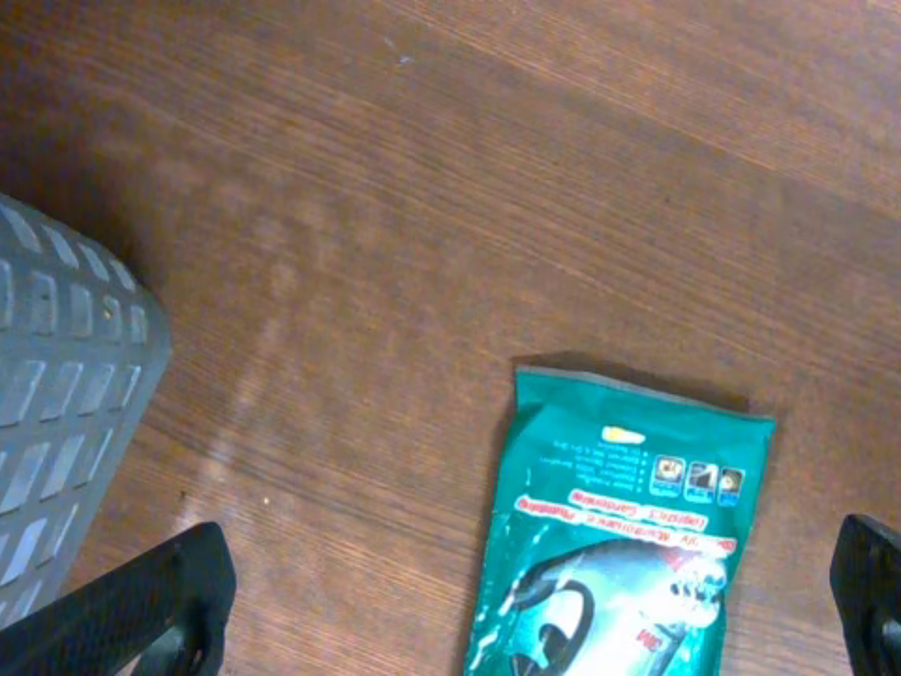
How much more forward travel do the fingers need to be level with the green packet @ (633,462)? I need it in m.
0.181 m.
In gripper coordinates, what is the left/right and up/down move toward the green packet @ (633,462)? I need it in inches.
1.9 in right, 4.8 in down.
